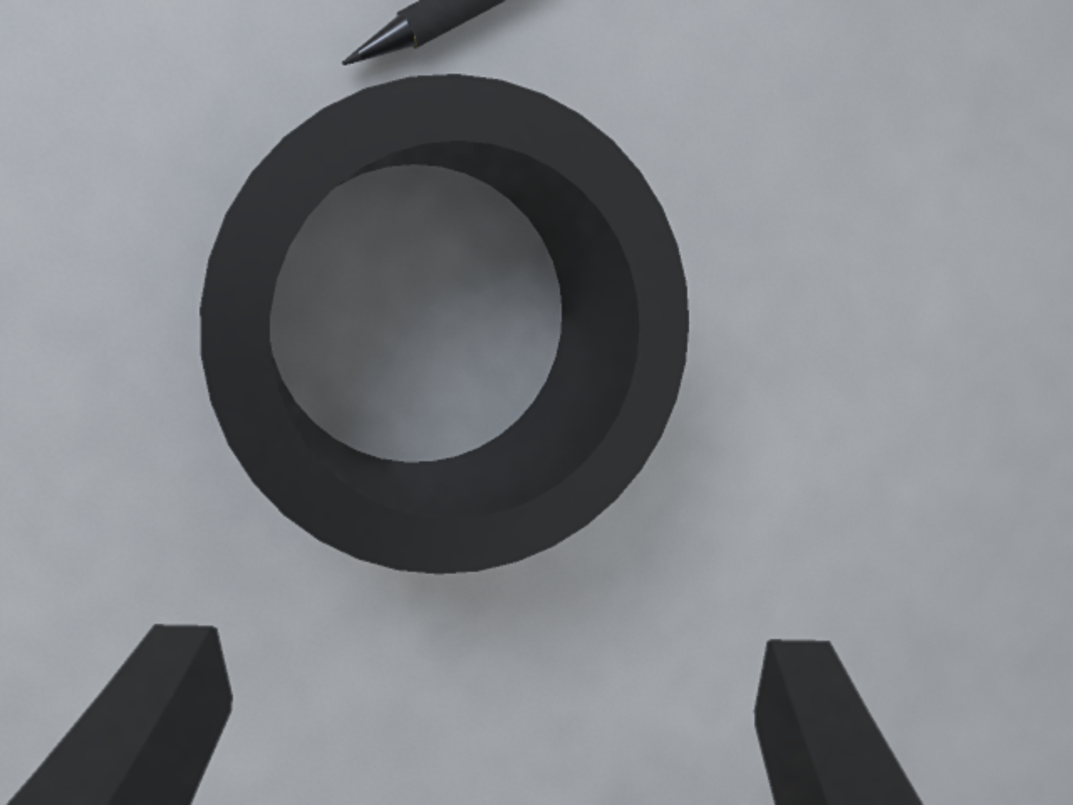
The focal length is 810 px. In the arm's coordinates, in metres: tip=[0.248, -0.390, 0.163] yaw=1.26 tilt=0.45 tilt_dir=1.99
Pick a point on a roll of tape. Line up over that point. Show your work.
Roll of tape: pixel (584, 386)
Spot straight below the gripper: (367, 445)
Offset right in the image ≈ 0.050 m
Offset up in the image ≈ 0.017 m
Image right, in the arm's axes = (cos(yaw), sin(yaw)) = (cos(1.26), sin(1.26)) = (0.306, 0.952)
Image up, in the arm's axes = (-sin(yaw), cos(yaw)) = (-0.952, 0.306)
Move = offset right × image right + offset up × image up = 0.050 × (0.306, 0.952) + 0.017 × (-0.952, 0.306) = (-0.001, 0.053) m
Goal = tip + move = (0.248, -0.390) + (-0.001, 0.053) = (0.247, -0.337) m
Distance to move = √((-0.001)² + 0.053²) = 0.053 m
Lined up before the move (within 0.02 m)? 0.053 ≥ 0.02, so no
